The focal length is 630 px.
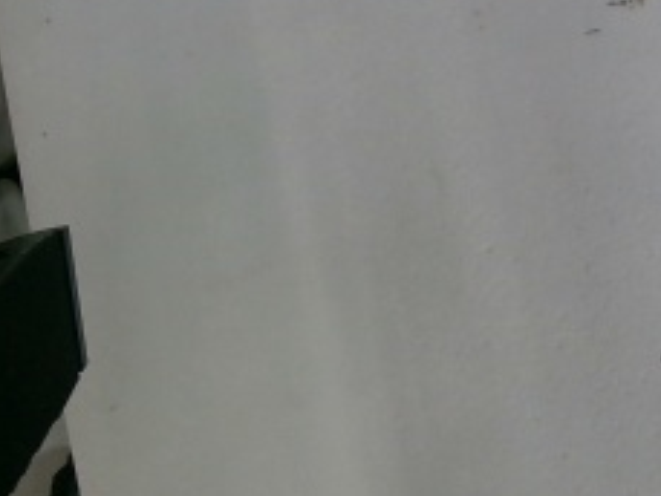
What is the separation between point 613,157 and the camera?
225 mm

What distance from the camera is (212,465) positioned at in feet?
0.77

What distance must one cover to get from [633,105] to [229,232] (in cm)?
15.3

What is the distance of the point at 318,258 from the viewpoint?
0.23 metres

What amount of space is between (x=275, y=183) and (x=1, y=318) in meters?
0.16

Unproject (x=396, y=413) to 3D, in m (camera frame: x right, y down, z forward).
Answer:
(0.023, 0.059, 0.228)

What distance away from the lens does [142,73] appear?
0.789 ft

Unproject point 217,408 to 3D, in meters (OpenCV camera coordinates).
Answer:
(-0.042, 0.059, 0.234)

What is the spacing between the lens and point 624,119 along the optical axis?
0.23 meters

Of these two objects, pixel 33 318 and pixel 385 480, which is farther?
pixel 385 480

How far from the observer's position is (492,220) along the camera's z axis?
0.747 feet

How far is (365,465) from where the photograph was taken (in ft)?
0.75

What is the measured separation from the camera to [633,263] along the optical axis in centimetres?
22.4

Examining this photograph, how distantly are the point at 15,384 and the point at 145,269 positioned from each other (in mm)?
162

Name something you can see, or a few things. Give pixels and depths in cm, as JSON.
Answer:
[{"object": "white tabletop", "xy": [388, 125], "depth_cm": 23.2}]

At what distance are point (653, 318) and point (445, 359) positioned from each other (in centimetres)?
7.2

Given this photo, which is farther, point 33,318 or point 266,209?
point 266,209
